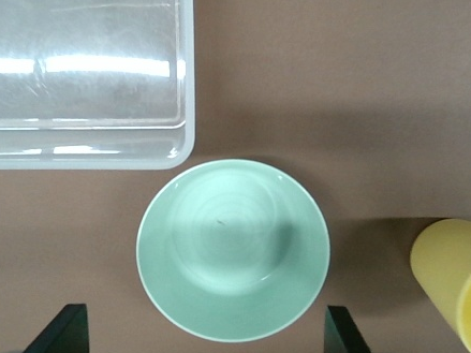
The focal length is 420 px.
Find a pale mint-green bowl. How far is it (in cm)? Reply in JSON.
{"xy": [234, 234], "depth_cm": 29.8}
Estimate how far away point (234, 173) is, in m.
0.288
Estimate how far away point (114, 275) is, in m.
0.302
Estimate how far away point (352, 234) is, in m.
0.301
